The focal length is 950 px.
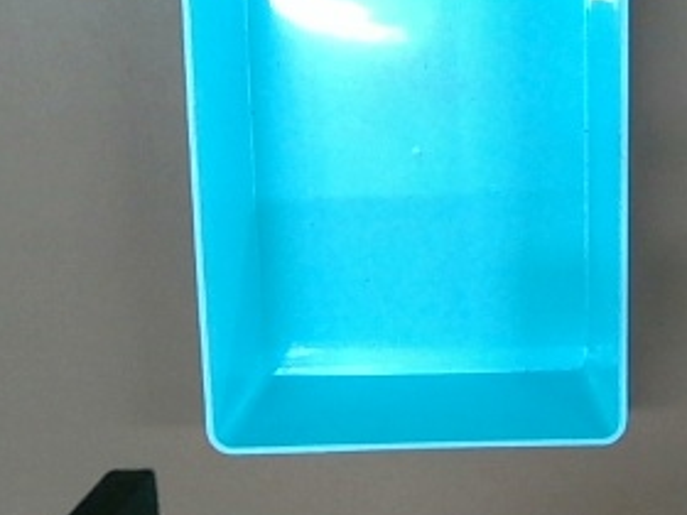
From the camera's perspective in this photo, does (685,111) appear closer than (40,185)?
Yes

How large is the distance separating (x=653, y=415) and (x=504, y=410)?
12.4cm

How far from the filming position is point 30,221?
664 mm

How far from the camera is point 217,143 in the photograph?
570 millimetres

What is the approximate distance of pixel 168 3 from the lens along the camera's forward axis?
62.1 centimetres

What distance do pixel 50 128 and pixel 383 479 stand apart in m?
0.322

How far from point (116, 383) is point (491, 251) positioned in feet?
0.881

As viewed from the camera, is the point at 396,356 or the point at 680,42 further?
the point at 396,356

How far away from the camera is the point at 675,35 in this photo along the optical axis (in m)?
0.583

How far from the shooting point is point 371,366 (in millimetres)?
658

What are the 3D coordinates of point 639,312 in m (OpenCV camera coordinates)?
(0.200, 0.038, 0.626)

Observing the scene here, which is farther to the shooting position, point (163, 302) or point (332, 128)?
point (163, 302)

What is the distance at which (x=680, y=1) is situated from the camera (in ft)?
1.894

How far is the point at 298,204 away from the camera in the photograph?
0.639 meters

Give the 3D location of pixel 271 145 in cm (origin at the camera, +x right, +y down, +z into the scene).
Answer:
(-4.5, -7.4, 63.3)

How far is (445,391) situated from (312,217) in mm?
143

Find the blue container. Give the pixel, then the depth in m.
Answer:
(420,163), 0.623 m

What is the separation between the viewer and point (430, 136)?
2.030ft
